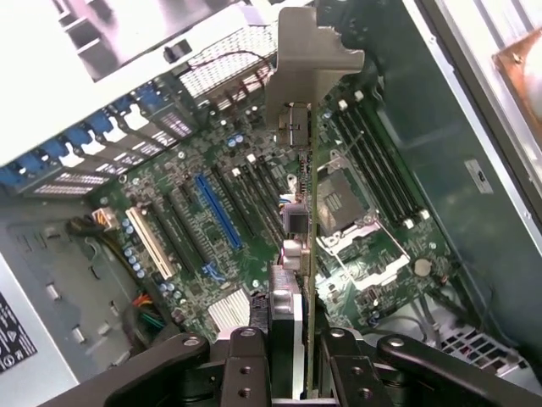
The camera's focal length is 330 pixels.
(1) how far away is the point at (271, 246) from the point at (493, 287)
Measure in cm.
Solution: Looks like 23.1 cm.
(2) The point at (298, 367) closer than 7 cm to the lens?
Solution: no
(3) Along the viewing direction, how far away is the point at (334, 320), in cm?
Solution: About 37.3 cm from the camera.
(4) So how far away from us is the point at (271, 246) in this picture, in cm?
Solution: About 37.2 cm from the camera.
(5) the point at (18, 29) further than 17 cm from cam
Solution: yes
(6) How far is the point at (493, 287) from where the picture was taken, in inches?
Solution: That's 13.2 in.
